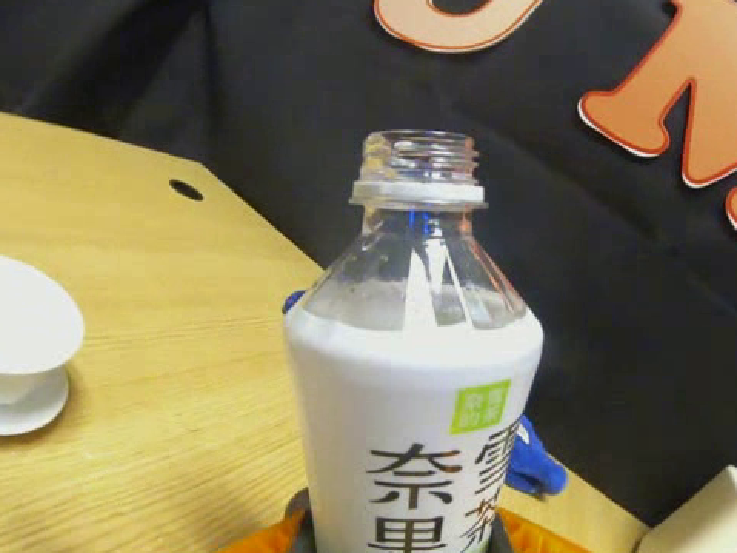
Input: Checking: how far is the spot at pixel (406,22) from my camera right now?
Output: 0.570 metres
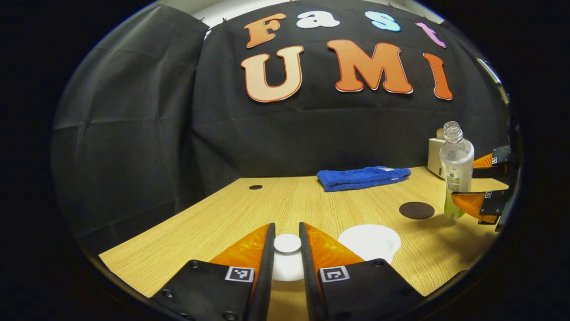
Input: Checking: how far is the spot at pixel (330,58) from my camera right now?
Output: 0.560 metres
